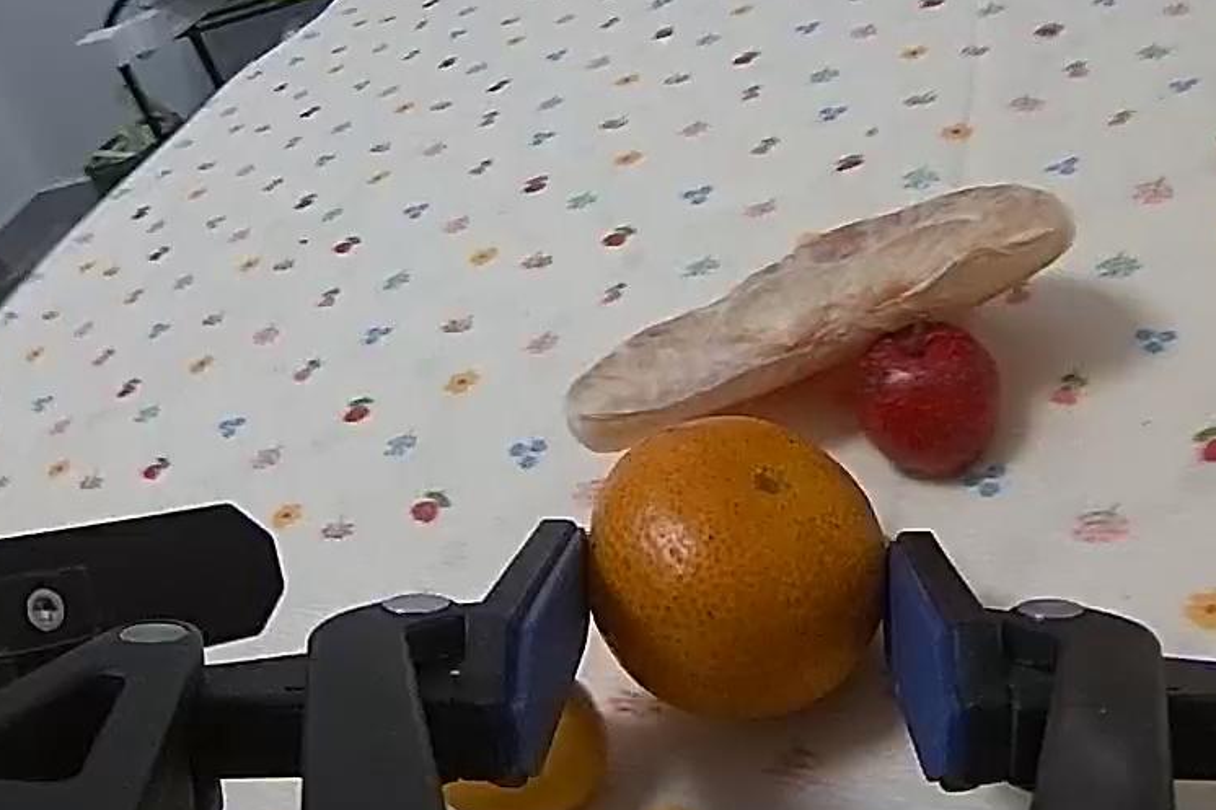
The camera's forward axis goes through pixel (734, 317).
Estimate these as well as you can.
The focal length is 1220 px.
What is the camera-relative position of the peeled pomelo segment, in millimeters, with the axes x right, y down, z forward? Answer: (12, 6, 197)
